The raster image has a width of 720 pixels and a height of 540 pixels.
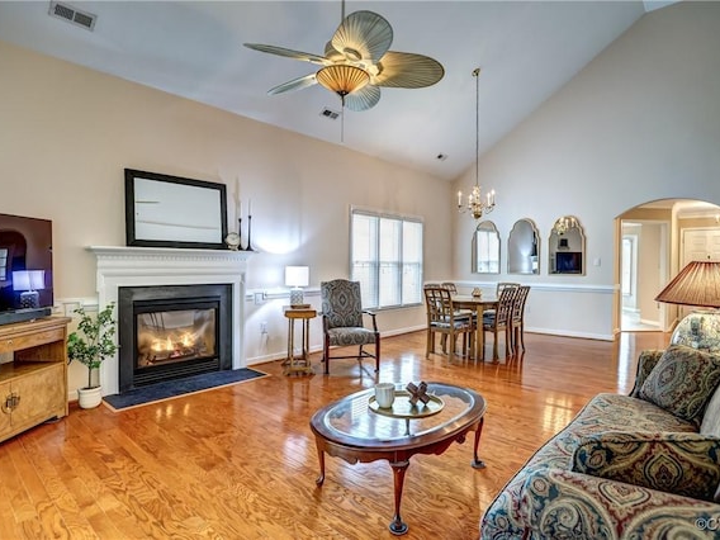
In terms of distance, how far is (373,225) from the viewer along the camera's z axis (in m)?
7.07

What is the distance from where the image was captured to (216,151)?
16.2 ft

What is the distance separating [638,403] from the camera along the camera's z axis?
2433 mm

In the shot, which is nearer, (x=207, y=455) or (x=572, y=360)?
(x=207, y=455)

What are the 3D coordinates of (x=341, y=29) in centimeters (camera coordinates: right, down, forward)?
(-11, -143, 249)

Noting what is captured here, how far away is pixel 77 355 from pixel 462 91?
19.2ft

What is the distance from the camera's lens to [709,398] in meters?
2.16

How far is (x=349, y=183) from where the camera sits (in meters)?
6.58

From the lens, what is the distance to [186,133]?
15.4 ft

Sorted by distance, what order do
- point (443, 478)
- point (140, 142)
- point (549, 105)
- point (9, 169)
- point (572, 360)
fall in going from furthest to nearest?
point (549, 105) → point (572, 360) → point (140, 142) → point (9, 169) → point (443, 478)

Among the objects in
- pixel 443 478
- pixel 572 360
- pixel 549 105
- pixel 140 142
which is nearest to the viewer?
pixel 443 478

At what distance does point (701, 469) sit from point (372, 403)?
167 centimetres

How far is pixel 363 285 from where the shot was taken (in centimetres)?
692

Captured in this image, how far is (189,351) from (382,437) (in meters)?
3.37

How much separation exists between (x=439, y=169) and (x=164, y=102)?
5.17 m

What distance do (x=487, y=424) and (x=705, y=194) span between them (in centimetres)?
552

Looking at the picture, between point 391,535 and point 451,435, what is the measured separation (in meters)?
0.56

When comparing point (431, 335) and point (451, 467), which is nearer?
point (451, 467)

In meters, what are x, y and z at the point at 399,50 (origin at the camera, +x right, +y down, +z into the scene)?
(0.47, -2.59, 4.93)

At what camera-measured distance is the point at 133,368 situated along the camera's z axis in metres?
4.30

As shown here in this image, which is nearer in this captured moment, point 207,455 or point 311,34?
point 207,455

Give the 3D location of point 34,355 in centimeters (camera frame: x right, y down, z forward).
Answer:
(-271, 71, 355)

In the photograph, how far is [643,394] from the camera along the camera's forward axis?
2.55 metres
